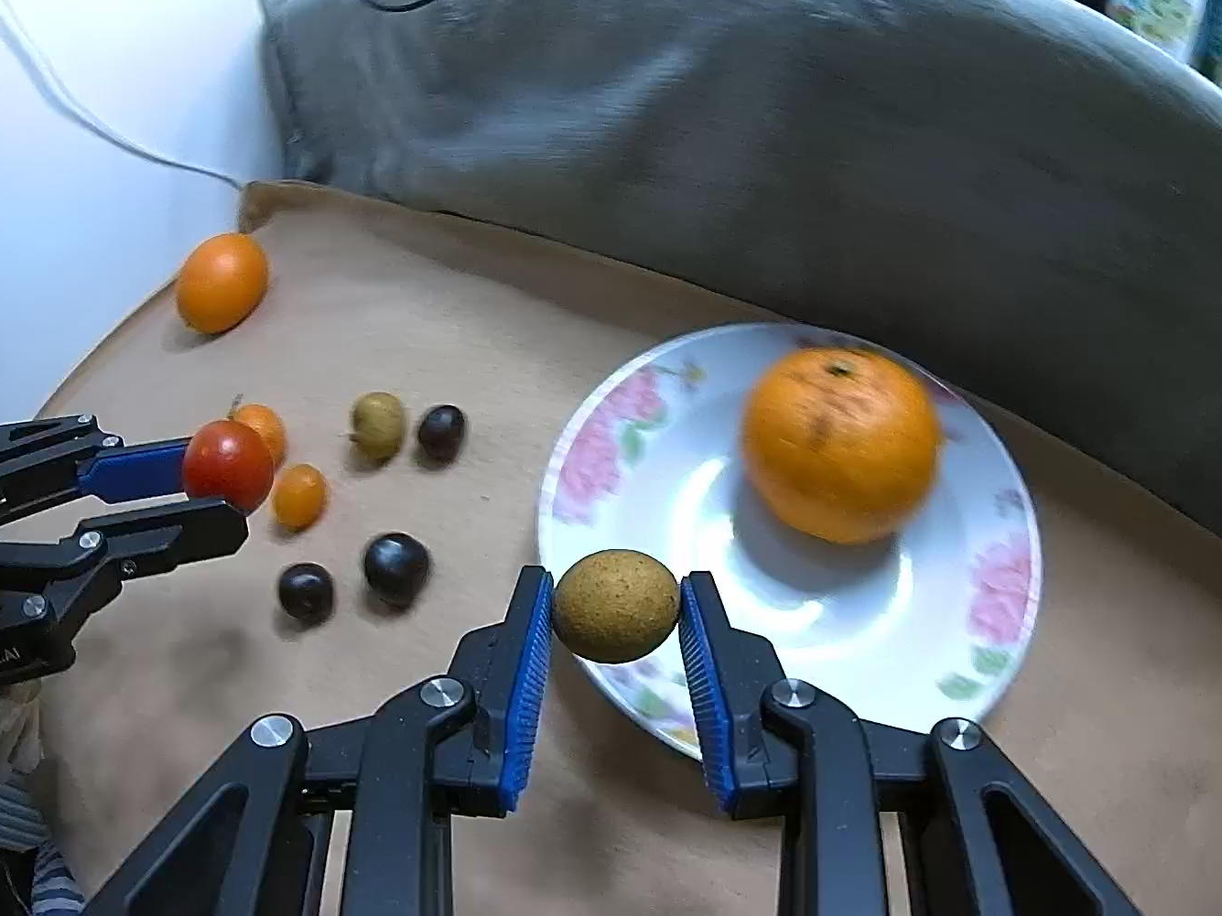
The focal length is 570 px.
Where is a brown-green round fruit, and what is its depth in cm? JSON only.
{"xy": [617, 602], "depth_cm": 10.9}
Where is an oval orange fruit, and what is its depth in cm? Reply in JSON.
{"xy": [226, 276], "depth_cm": 30.2}
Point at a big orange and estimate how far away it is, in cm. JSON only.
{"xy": [841, 429], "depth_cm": 16.1}
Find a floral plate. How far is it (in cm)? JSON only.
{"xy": [913, 627], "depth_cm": 16.5}
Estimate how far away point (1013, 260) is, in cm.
16.1
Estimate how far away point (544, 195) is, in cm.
26.2
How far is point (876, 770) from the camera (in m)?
0.06
